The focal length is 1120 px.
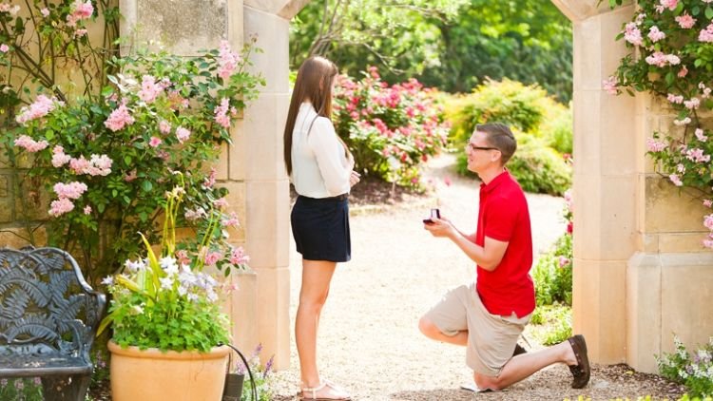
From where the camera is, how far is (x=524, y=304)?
563 centimetres

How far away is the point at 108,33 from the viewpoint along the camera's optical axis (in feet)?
19.0

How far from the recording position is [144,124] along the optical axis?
530 cm

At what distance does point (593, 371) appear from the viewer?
243 inches

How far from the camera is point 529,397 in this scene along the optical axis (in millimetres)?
5656

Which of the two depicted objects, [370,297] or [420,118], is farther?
[420,118]

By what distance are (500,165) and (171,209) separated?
5.46 feet

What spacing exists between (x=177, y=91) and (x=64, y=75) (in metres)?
0.79

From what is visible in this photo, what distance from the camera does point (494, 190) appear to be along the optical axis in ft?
18.4

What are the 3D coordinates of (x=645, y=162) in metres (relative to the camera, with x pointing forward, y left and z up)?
(6.11, -1.58, 0.21)

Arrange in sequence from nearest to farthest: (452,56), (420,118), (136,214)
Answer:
(136,214) < (420,118) < (452,56)

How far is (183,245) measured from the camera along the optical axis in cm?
549

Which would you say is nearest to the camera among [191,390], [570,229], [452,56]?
[191,390]

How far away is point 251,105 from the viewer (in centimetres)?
589

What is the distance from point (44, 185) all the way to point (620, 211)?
311cm

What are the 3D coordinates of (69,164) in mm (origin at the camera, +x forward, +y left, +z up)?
(5262, 1349, 168)

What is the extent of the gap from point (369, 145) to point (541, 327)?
6.31 metres

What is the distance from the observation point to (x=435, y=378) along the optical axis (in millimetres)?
6344

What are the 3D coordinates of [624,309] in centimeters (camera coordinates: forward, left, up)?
(627, -150, -61)

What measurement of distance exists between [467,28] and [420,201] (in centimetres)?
1073

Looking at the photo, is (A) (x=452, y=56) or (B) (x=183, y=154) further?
(A) (x=452, y=56)

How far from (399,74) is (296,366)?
1523cm
